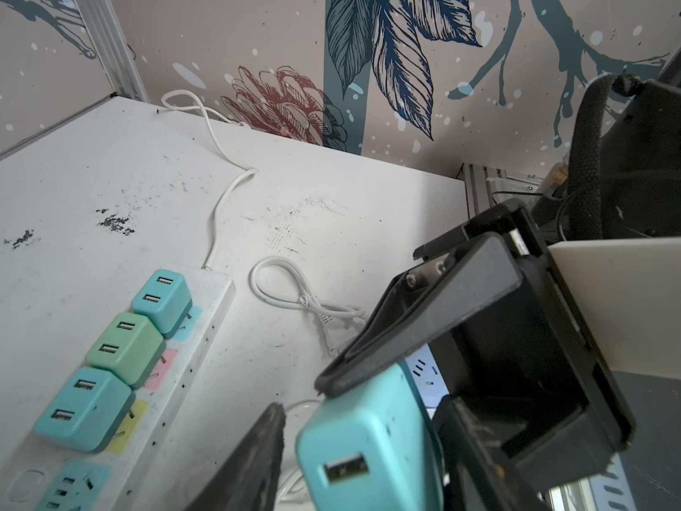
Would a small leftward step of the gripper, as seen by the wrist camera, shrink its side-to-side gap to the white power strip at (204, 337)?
Yes.
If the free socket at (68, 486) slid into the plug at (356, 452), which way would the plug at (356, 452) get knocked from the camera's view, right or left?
Right.
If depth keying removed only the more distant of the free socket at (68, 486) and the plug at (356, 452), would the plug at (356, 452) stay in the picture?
Yes.
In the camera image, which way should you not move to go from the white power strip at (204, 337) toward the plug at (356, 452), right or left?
Left.
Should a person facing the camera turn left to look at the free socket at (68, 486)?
No.
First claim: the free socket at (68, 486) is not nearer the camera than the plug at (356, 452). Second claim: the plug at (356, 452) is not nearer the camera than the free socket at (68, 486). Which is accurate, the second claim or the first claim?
The first claim.
